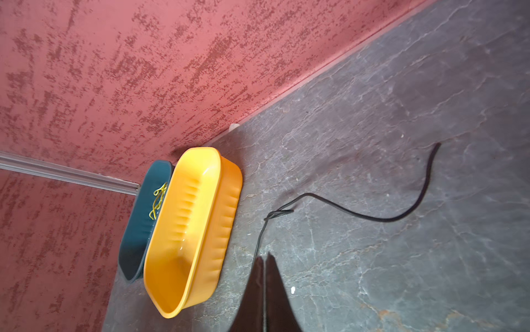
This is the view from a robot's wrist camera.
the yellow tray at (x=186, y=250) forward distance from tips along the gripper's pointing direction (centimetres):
21
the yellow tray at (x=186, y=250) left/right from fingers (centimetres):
15 to the left
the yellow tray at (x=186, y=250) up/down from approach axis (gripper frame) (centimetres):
24 down
